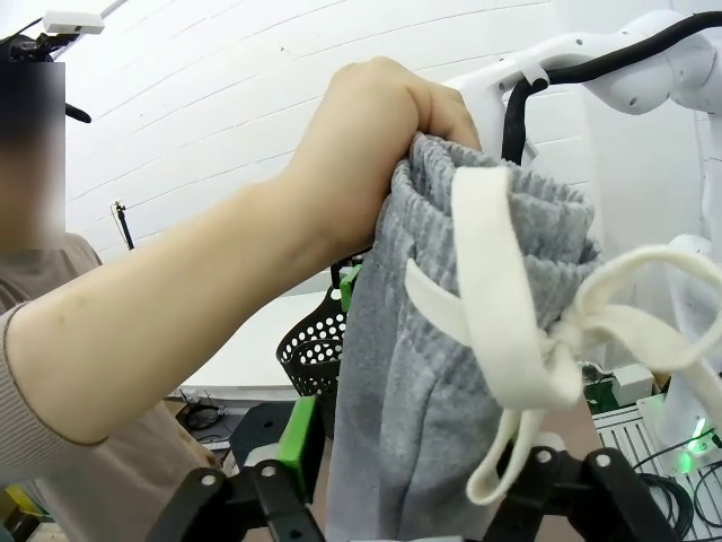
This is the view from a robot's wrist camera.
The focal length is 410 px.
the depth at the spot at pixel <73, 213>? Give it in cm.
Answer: The camera is 214.3 centimeters from the spot at pixel <73, 213>.
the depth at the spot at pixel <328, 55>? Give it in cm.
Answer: The camera is 157.3 centimeters from the spot at pixel <328, 55>.
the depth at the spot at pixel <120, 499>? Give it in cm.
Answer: The camera is 42.7 centimeters from the spot at pixel <120, 499>.
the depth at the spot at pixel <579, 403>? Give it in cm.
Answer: The camera is 62.7 centimeters from the spot at pixel <579, 403>.
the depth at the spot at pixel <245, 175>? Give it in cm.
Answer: The camera is 181.4 centimeters from the spot at pixel <245, 175>.
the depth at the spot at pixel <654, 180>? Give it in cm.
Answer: The camera is 136.5 centimeters from the spot at pixel <654, 180>.
